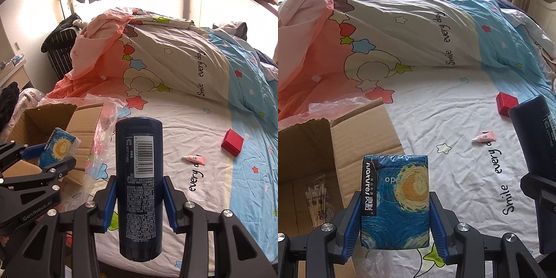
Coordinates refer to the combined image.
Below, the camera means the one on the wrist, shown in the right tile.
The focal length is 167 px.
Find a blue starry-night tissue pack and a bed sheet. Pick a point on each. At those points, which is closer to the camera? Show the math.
Blue starry-night tissue pack: pixel (396, 198), depth ≈ 10.1 cm
Bed sheet: pixel (455, 135), depth ≈ 37.9 cm
Comparison: 10.1 < 37.9
Closer: blue starry-night tissue pack
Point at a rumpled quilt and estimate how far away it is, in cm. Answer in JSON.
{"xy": [401, 30], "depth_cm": 39.3}
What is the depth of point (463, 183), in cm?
32.3
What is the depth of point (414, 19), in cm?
37.4
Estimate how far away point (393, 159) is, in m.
0.11
